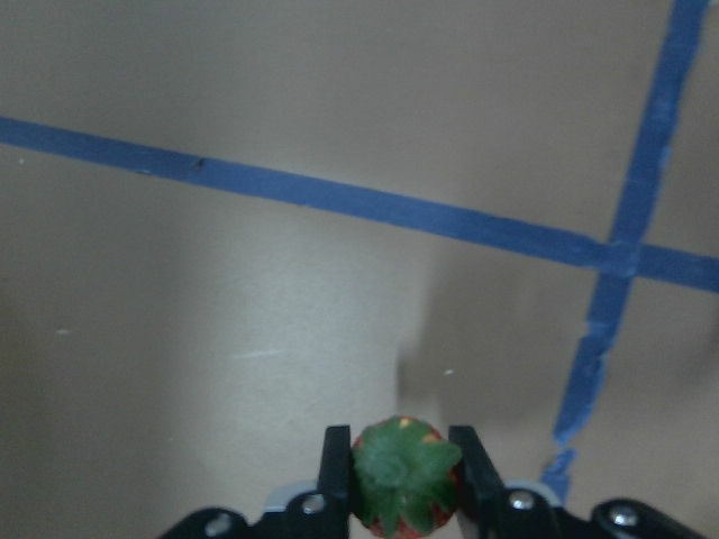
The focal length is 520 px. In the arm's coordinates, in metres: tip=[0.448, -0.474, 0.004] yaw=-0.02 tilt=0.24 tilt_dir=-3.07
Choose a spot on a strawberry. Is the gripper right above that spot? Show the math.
Strawberry: pixel (408, 482)
Spot straight below the gripper: (400, 458)
Gap right in the picture ≈ 0.008 m
Gap up in the picture ≈ 0.010 m (measured in the arm's xy plane; from this camera angle, the point appears below the landing spot)
Picture right, in the arm's axes = (cos(yaw), sin(yaw)) = (cos(-0.02), sin(-0.02)) = (1.000, -0.020)
Picture up, in the arm's axes = (-sin(yaw), cos(yaw)) = (0.020, 1.000)
Move = gap right × picture right + gap up × picture up = 0.008 × (1.000, -0.020) + 0.010 × (0.020, 1.000) = (0.008, 0.010) m
Target = tip + move = (0.448, -0.474) + (0.008, 0.010) = (0.456, -0.464) m
Distance to move = √(0.008² + 0.010²) = 0.013 m
Lined up (within 0.02 m)? 0.013 < 0.02, so yes
